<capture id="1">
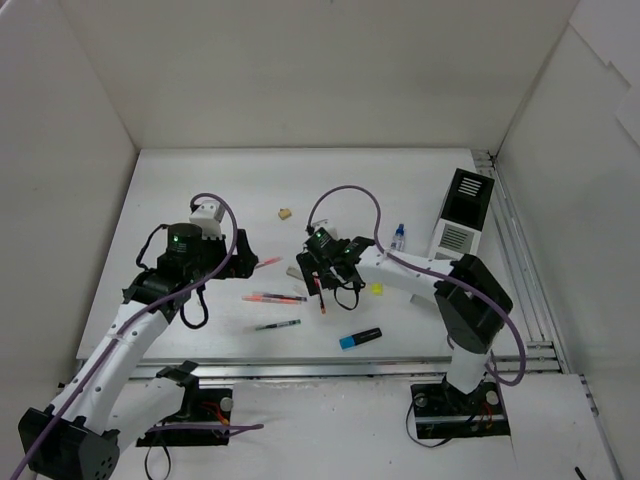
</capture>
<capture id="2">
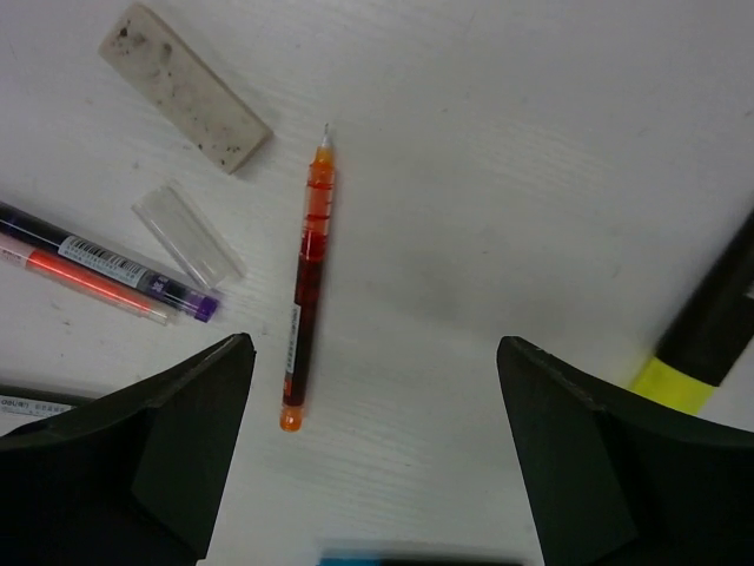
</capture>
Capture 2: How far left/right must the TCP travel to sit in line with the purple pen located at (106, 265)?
3.9 inches left.
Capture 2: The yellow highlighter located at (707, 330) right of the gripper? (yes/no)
Yes.
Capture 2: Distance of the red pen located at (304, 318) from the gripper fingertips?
Approximately 1.5 inches.
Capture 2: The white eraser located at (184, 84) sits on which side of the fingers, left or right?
Left.
